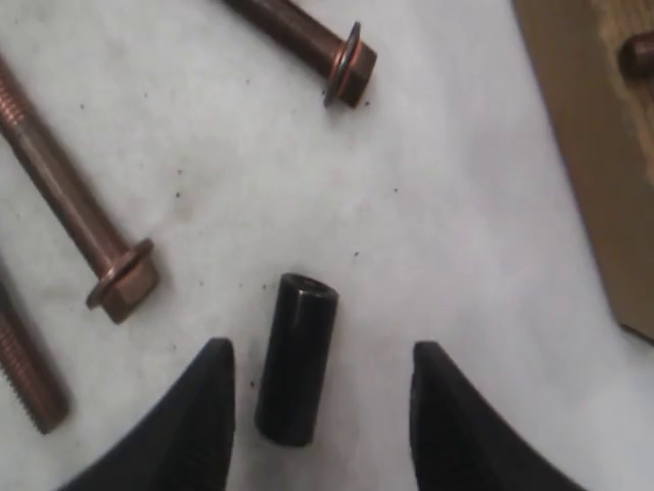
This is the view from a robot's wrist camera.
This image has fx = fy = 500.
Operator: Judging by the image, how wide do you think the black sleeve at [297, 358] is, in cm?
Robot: 1.6 cm
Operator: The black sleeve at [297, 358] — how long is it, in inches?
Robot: 1.7 in
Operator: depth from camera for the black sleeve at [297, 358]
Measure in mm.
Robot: 131 mm
